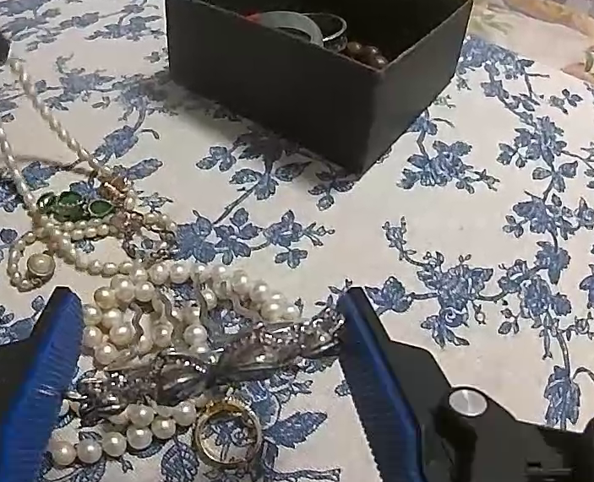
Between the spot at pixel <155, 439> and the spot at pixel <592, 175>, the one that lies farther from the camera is the spot at pixel <592, 175>.
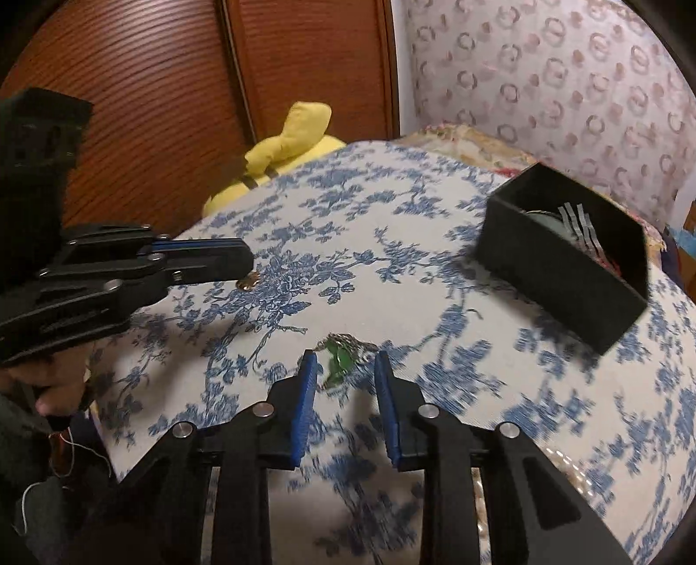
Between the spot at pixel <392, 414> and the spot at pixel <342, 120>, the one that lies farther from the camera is the spot at pixel <342, 120>.
